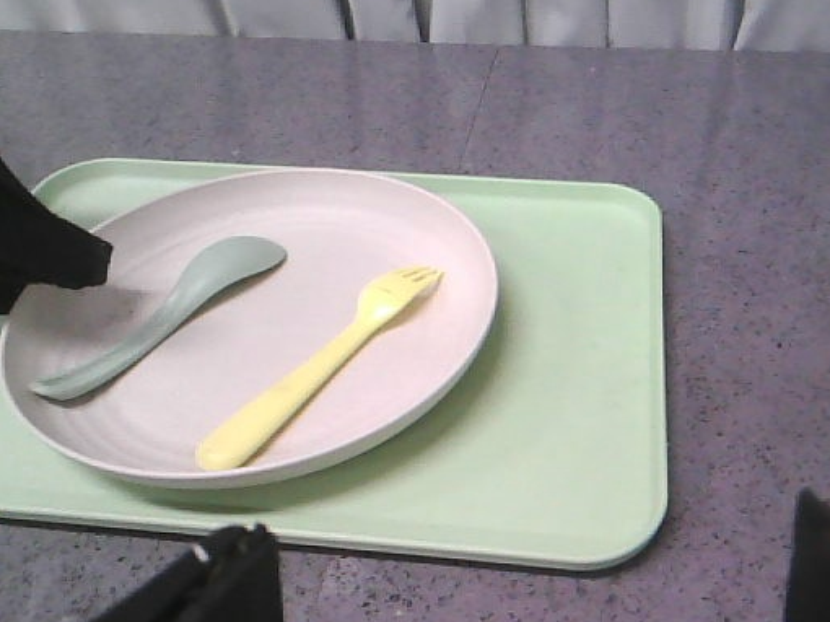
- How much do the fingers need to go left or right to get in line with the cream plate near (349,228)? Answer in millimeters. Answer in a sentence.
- The left-right offset of the cream plate with respect to the end effector is 98 mm left.
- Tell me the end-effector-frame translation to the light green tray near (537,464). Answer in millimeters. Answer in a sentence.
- In the gripper frame, the offset from the fingertips to the light green tray near (537,464) is 6 mm right, 88 mm down and 199 mm forward.
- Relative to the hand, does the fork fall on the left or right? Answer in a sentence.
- From the hand's current position, the fork is to the left.
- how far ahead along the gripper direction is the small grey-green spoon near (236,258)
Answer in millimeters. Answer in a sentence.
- The along-axis distance from the fingertips to the small grey-green spoon works out to 312 mm.
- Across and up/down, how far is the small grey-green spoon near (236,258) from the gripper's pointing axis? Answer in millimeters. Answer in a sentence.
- To line the gripper up with the small grey-green spoon near (236,258) in its own frame, it should move 149 mm left and 28 mm down.
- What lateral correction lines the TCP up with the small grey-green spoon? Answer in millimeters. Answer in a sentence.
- The TCP must translate sideways to align with the small grey-green spoon, by 149 mm left.
